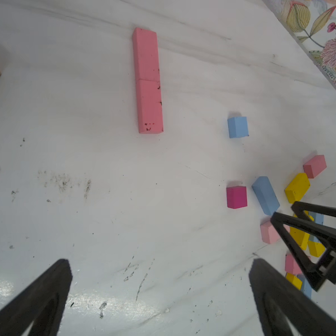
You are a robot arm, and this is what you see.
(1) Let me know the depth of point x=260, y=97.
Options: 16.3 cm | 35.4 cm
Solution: 35.4 cm
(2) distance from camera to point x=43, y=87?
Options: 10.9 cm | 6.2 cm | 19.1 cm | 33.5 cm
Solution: 19.1 cm
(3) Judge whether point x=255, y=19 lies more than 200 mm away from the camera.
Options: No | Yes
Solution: Yes
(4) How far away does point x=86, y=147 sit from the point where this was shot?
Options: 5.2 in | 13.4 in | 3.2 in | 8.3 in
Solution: 8.3 in
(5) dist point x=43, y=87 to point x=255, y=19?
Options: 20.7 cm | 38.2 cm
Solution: 38.2 cm
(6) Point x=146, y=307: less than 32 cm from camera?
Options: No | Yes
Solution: Yes
